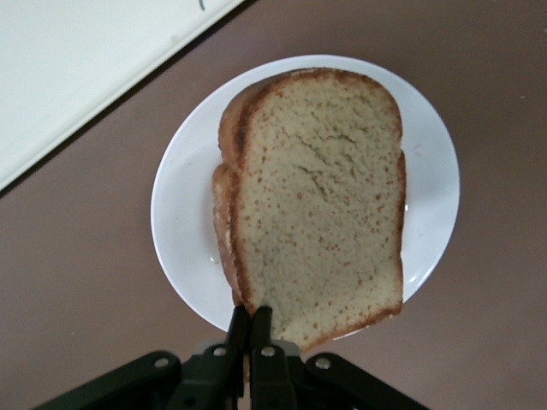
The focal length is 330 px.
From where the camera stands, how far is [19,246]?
0.822 ft

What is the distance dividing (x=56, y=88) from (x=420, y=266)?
0.29 m

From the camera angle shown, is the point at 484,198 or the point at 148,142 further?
the point at 484,198

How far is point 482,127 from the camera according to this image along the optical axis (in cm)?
26.1

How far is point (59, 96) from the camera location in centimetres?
21.6

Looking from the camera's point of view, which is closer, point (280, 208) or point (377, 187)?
point (280, 208)

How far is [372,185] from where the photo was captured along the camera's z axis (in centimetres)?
16.0

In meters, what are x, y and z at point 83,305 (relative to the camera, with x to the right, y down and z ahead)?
(-0.158, 0.084, 0.275)

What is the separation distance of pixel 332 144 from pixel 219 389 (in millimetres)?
103

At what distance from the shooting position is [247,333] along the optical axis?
13.9cm

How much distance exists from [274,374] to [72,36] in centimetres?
22.5

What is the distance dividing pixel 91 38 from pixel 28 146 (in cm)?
8.5

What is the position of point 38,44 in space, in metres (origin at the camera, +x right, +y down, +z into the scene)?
(-0.145, -0.099, 0.204)

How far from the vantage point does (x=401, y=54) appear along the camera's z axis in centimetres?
23.4

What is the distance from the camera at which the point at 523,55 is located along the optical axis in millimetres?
244

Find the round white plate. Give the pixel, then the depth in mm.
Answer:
(432,171), 242 mm

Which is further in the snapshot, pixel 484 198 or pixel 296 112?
pixel 484 198

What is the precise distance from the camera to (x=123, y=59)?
0.21m
